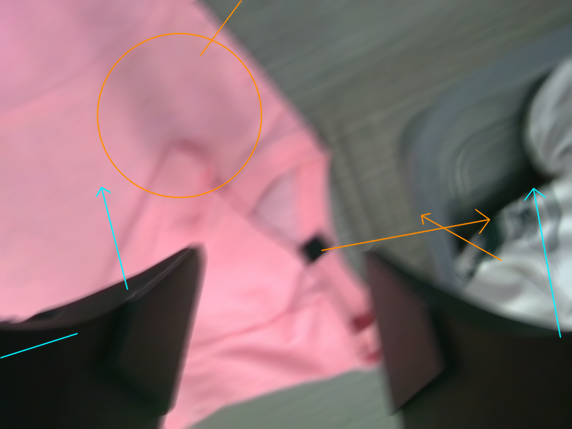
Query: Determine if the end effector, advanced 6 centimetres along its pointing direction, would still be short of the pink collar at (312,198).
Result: Yes.
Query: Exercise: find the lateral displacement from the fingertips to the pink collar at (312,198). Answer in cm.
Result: right: 2.0
